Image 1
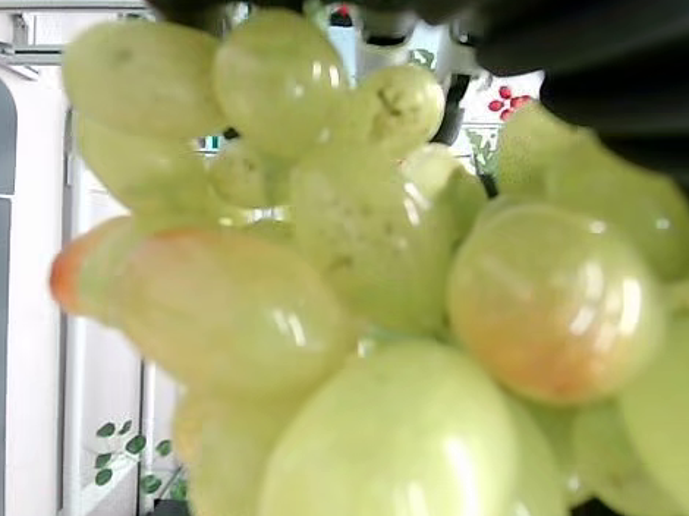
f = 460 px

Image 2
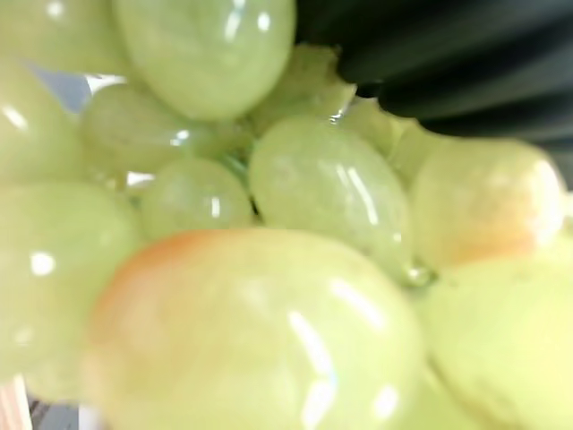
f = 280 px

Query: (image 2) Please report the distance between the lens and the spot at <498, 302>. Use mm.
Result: About 57 mm.
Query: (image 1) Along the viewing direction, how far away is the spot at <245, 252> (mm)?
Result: About 71 mm.
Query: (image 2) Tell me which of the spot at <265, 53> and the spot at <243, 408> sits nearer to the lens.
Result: The spot at <243, 408>.
